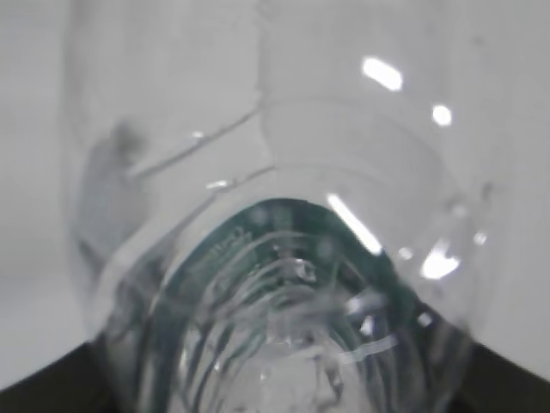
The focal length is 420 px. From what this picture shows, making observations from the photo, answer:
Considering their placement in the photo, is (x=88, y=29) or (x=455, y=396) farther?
(x=88, y=29)

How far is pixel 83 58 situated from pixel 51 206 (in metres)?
0.11

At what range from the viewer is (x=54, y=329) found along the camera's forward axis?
323 millimetres

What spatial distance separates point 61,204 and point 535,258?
0.37 m

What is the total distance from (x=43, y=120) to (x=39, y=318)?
0.475 ft

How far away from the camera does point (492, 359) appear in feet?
0.24

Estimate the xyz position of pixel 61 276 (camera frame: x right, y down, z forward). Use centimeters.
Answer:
(-16.5, 6.5, 32.5)

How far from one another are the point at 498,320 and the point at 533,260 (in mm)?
57

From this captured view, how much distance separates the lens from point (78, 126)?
0.32 m

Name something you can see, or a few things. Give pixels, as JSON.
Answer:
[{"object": "bottle", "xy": [276, 259]}]

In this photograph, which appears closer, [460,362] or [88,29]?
[460,362]

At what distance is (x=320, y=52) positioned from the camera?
1.167ft

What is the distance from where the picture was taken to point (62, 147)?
317mm

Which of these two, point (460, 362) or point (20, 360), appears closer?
point (460, 362)

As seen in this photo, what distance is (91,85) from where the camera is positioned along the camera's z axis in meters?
0.32

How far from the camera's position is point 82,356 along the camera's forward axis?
74 millimetres

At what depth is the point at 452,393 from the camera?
65 mm

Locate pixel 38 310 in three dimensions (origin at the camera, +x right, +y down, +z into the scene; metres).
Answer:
(-0.174, 0.087, 0.311)
